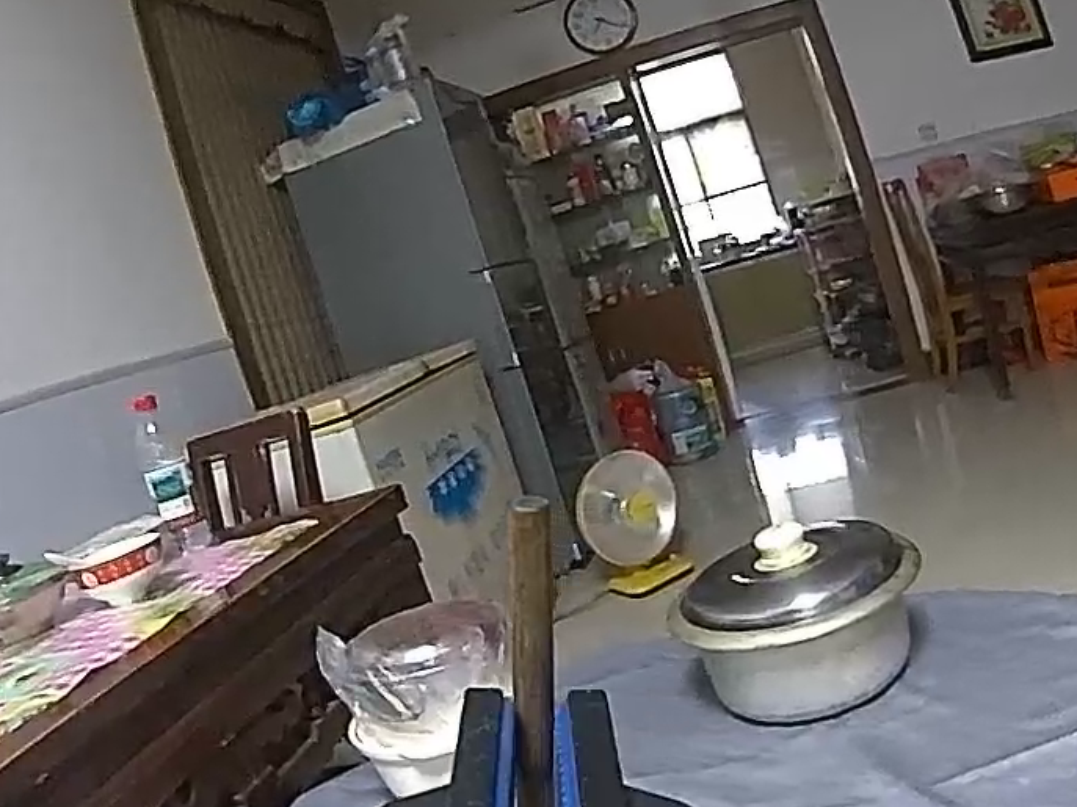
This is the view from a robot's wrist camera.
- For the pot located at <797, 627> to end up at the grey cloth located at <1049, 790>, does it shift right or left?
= right
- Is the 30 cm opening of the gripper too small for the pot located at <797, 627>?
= Nope
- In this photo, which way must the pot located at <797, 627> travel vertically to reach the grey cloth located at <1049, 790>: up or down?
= down
